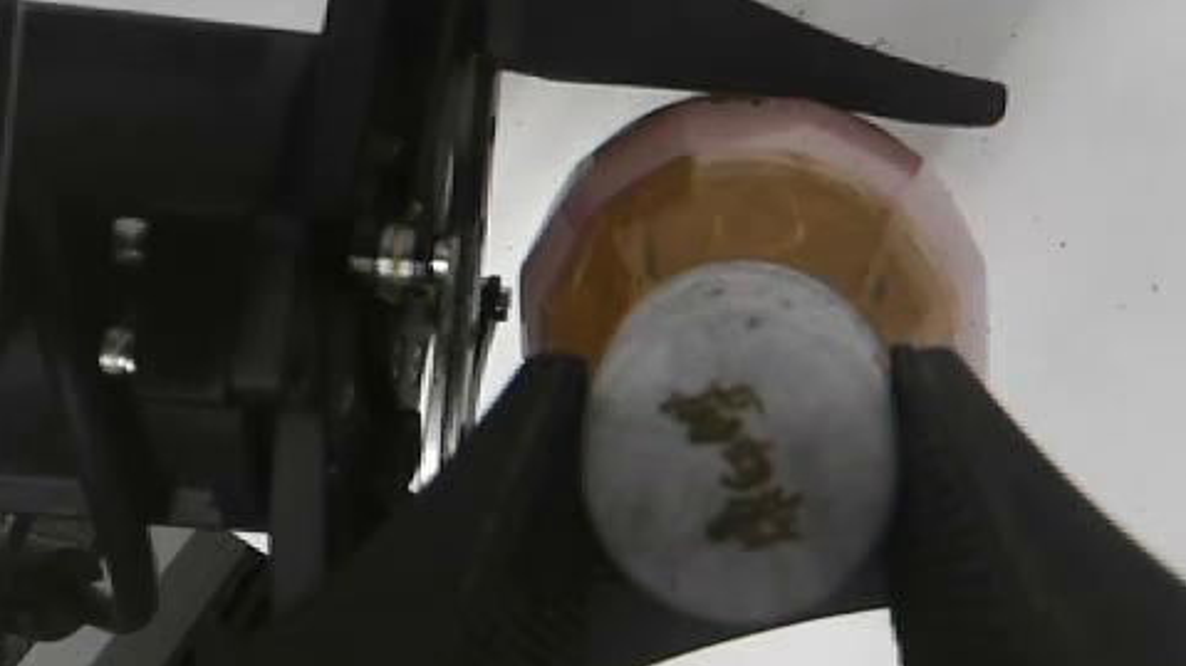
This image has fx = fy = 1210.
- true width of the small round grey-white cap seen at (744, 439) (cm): 2.8
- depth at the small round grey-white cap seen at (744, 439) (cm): 10.5
